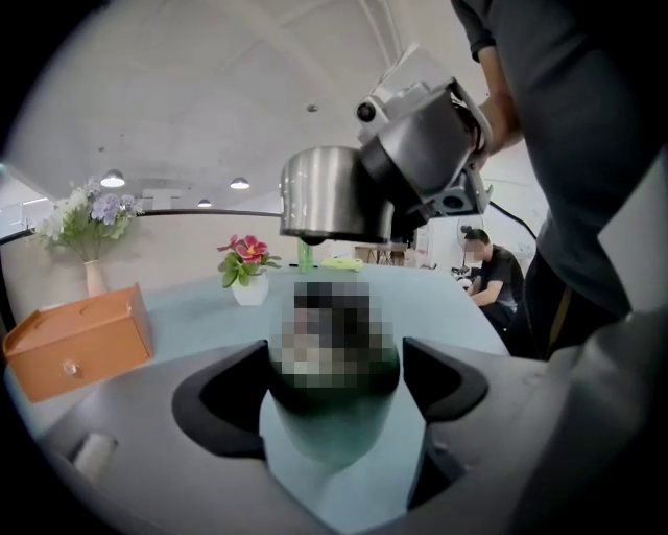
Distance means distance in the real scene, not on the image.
A straight line from point <352, 273> to point <426, 259> would be 3588 mm long.
Point <193, 243> lies at roughly 452 mm from the camera.
Measured from the camera, point <352, 273> is 588 mm away.
Relative to point <251, 309>, point <426, 259> is further back by 3166 mm.
The estimated depth of point <268, 262> from the camera is 306 mm.
The depth of point <281, 153> is 3797 mm.
